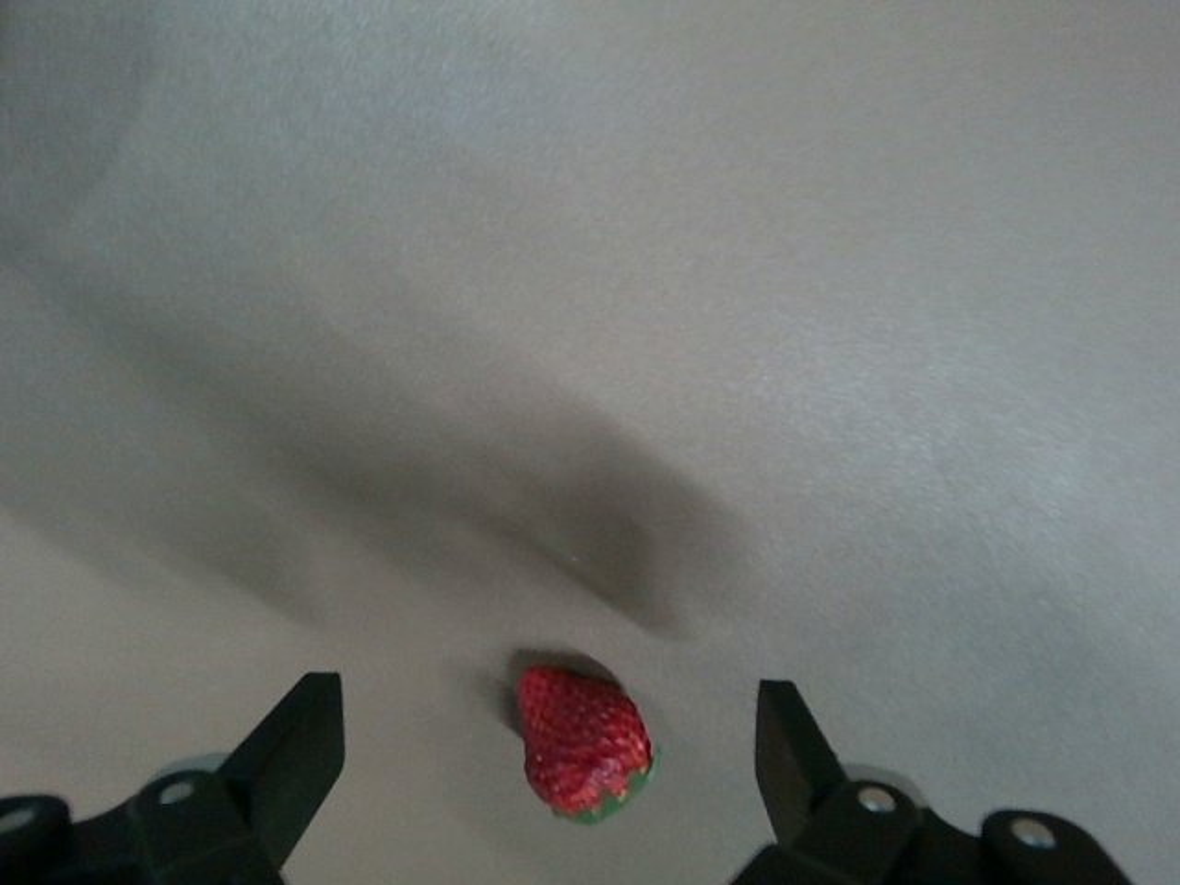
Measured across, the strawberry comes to 31 millimetres.
